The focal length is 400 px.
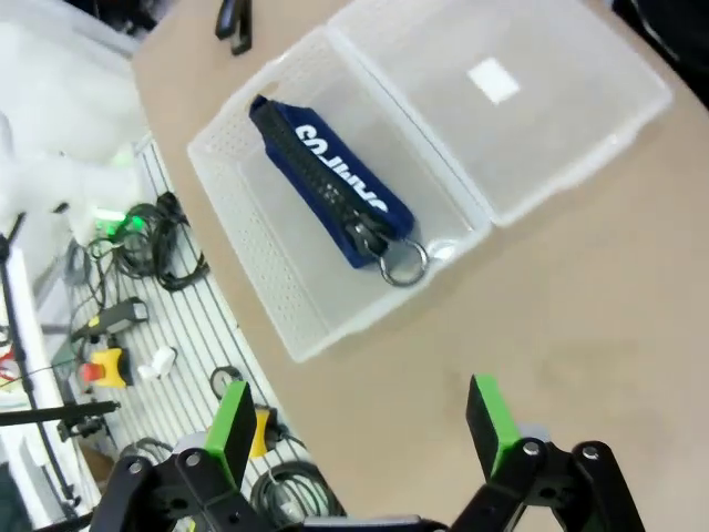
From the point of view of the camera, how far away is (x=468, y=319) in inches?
14.82

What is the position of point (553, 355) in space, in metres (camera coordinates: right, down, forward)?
(0.187, 0.077, 0.342)

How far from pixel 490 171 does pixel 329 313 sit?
223mm

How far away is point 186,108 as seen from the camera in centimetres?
54.5

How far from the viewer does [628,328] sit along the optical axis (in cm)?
31.5

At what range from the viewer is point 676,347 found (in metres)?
0.29

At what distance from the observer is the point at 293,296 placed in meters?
0.42

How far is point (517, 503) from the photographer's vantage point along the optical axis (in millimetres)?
75

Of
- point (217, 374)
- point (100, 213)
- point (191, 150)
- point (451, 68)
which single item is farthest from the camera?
point (100, 213)

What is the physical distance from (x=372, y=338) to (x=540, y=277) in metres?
0.18

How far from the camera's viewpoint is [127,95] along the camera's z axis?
1.59 m

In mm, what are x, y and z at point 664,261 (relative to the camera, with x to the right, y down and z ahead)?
(296, -12, 304)

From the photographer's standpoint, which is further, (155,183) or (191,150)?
(155,183)

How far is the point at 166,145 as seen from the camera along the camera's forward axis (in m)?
0.55

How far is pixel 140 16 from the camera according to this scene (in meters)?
1.83

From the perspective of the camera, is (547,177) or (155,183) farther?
(155,183)

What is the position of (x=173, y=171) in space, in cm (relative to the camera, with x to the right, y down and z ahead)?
(-26.8, -15.2, 54.1)

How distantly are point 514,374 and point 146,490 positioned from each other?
1.125 ft

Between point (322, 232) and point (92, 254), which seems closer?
point (322, 232)

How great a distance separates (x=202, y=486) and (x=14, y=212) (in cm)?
72.5

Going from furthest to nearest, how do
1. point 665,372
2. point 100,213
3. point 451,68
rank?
point 100,213 > point 451,68 > point 665,372

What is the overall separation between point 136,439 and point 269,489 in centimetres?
36.9

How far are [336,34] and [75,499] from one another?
1.04 m
